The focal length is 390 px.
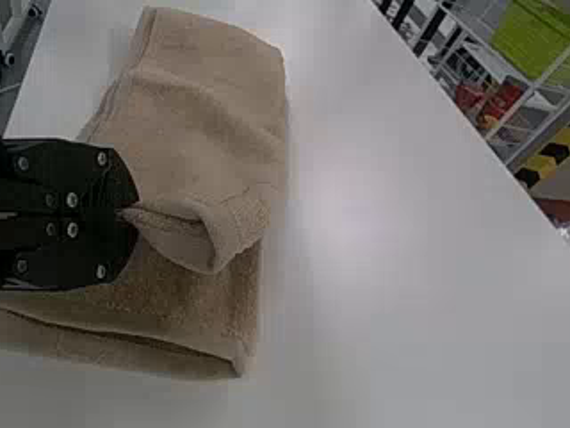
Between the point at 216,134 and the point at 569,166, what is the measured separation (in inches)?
97.87

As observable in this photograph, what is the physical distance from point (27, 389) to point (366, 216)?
0.30 meters

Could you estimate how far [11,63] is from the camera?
1.31m

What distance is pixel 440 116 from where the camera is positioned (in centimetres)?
60.1

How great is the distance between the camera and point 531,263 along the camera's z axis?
433 millimetres

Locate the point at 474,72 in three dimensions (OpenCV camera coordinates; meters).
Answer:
(1.183, -0.886, 2.449)

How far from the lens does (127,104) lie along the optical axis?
31.4 cm

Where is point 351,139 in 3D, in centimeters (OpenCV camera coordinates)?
(7.9, -8.8, 46.6)

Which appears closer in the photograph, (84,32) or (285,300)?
(285,300)

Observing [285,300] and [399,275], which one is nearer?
[285,300]

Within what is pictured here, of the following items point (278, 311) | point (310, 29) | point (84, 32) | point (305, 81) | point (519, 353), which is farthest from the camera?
point (310, 29)

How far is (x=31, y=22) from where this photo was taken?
1.45 metres

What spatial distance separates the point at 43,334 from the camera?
209 millimetres

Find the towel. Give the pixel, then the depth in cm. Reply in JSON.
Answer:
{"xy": [198, 115], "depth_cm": 33.1}

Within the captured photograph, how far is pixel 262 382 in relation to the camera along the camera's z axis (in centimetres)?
24.3

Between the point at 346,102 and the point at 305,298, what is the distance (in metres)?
0.32

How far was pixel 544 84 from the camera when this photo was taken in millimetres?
1462

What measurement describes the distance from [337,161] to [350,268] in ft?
0.46
